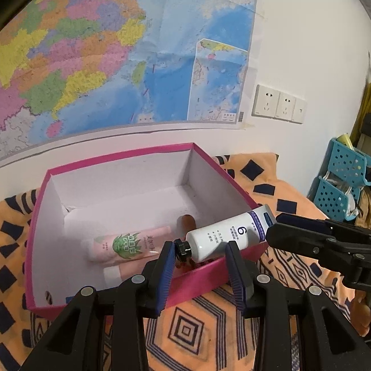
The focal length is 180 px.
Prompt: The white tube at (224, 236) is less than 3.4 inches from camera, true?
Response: no

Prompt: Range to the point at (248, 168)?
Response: 17.9 inches

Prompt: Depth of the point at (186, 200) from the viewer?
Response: 14.4 inches

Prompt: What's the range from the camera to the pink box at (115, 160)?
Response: 11.8 inches

